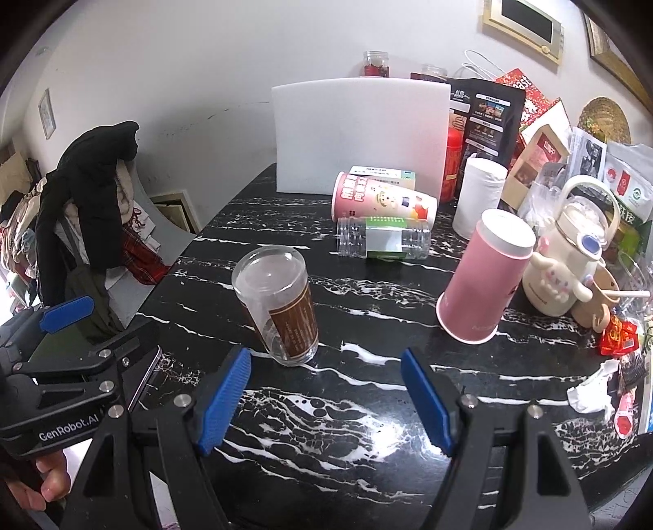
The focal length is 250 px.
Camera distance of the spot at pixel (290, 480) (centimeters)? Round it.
The range from the camera to the spot at pixel (290, 480) is 18 centimeters.
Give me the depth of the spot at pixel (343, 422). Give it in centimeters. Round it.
In camera coordinates, the spot at pixel (343, 422) has a depth of 21 centimeters.
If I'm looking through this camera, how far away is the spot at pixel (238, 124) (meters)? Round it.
The spot at pixel (238, 124) appears at a camera distance of 0.65 meters.
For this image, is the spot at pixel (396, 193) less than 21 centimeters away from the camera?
No.
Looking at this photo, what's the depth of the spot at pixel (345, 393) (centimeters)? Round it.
The estimated depth of the spot at pixel (345, 393) from the camera is 23 centimeters.
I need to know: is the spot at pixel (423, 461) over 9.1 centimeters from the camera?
Yes.
